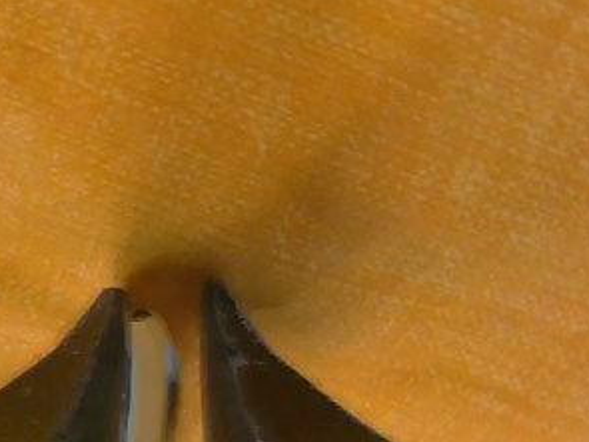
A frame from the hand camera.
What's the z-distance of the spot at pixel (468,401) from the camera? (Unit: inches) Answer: 6.6 inches, roughly.
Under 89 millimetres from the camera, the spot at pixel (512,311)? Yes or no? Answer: No.
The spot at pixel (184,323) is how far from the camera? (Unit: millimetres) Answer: It's 155 millimetres away.
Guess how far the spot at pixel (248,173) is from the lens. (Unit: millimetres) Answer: It's about 137 millimetres away.
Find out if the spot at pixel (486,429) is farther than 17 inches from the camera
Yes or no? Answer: No.
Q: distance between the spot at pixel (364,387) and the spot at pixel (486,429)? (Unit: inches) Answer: Looks like 1.1 inches.
